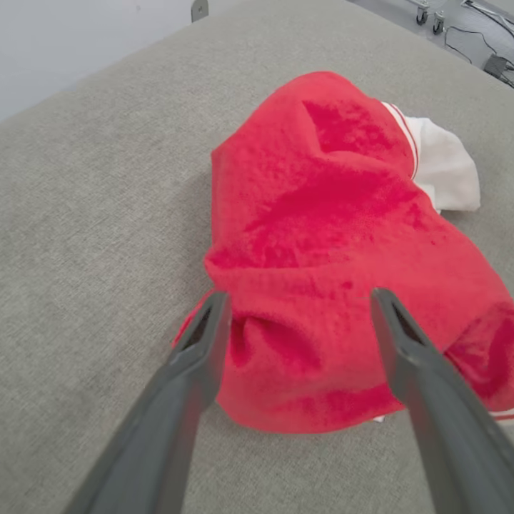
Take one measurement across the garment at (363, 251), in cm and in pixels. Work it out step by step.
Real size ≈ 18.3 cm
Opposite edges: (347, 80), (379, 414)
Apparent size = √((379 − 347)² + (414 − 80)²) = 336 px
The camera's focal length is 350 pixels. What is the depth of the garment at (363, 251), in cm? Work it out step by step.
Distance from the camera = focal length × real size ÷ apparent size = 350 × 18.3 ÷ 336 = 19.1 cm
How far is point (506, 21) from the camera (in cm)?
136.4
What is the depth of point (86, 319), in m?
0.20
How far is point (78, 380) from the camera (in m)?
0.18
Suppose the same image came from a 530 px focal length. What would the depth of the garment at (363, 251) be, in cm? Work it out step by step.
Distance from the camera = focal length × real size ÷ apparent size = 530 × 18.3 ÷ 336 = 28.9 cm
